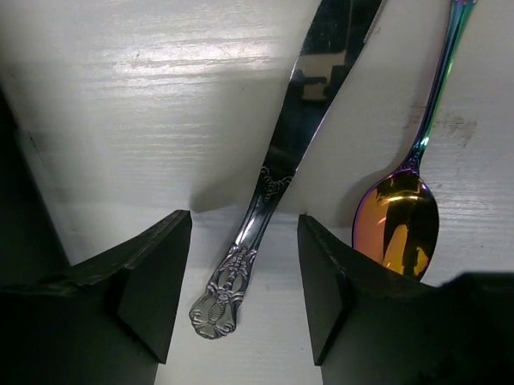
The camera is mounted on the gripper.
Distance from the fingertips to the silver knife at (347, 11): nine centimetres.
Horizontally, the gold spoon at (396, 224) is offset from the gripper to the right.
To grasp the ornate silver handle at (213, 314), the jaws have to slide left.
